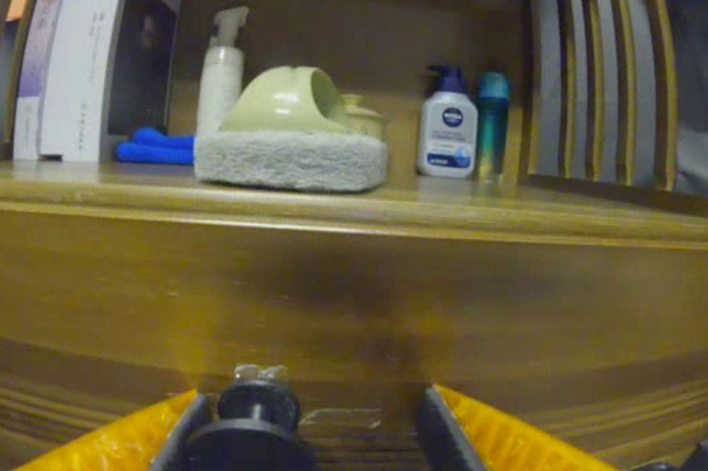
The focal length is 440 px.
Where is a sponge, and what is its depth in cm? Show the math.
Position in the image: (264, 159)
Opposite edges: (194, 157), (385, 163)
Span in pixels = sqrt((385 - 194)**2 + (163 - 157)**2) = 191 px
Real span ~ 7.3 cm
Depth = focal length * real span / span in pixels = 440 * 7.3 / 191 = 16.8 cm
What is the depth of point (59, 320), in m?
0.135
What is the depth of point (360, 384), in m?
0.143
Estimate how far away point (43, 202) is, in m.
0.132
